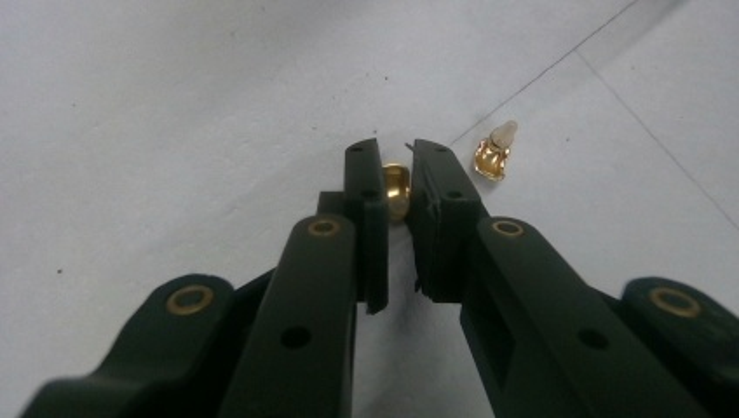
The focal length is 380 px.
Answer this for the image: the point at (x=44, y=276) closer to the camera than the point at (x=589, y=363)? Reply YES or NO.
NO

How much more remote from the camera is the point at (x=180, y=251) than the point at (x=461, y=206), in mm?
26

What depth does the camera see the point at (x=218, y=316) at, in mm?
60

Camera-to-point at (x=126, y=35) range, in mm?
113

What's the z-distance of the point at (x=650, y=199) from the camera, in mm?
111

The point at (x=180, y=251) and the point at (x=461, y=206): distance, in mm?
77

